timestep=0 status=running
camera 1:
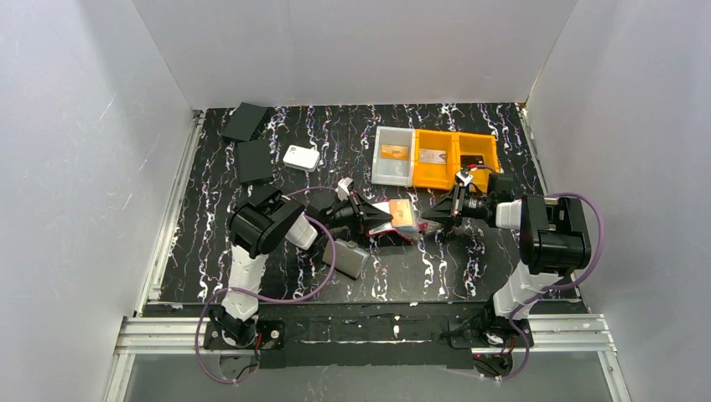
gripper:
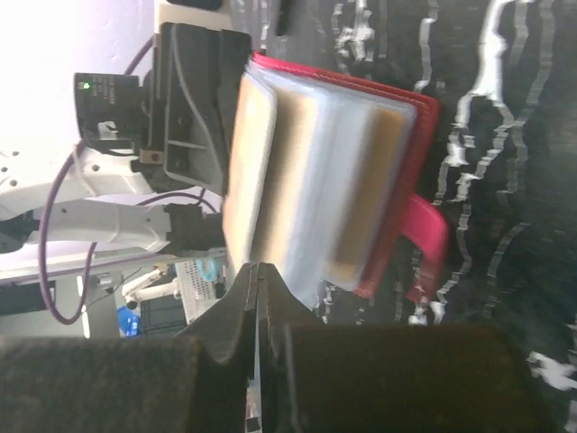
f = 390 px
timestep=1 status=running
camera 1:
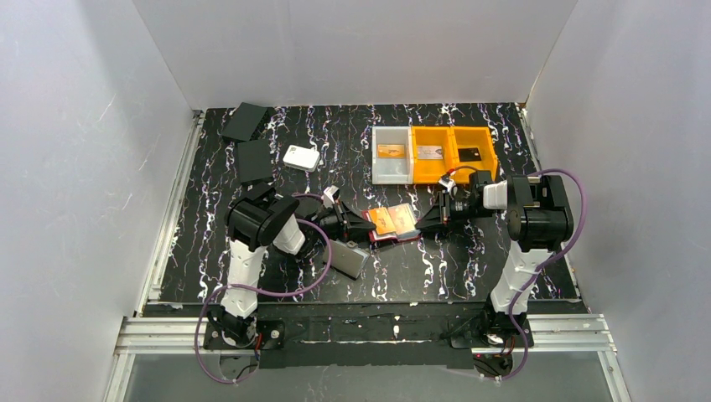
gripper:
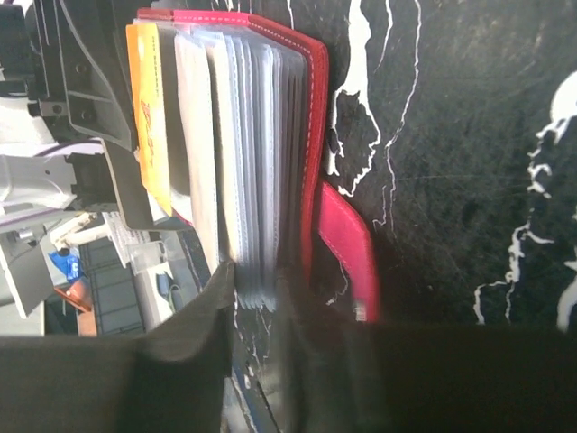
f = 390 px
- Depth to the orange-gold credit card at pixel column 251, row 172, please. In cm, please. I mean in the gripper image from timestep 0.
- About 17.3 cm
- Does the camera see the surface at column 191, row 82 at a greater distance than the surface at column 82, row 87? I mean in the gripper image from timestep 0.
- No
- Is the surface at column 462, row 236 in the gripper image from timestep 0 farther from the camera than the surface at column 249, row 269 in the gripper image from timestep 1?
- Yes
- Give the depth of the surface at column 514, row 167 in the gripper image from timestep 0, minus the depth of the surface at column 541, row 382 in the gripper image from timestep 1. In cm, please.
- 9.8 cm
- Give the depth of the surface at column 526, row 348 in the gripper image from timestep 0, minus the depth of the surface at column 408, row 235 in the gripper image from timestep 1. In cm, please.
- 3.8 cm
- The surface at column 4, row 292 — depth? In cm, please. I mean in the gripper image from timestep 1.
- About 278.3 cm
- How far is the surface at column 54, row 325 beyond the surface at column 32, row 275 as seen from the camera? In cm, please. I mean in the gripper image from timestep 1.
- About 172.0 cm
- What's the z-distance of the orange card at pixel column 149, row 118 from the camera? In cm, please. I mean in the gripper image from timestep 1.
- About 18.5 cm
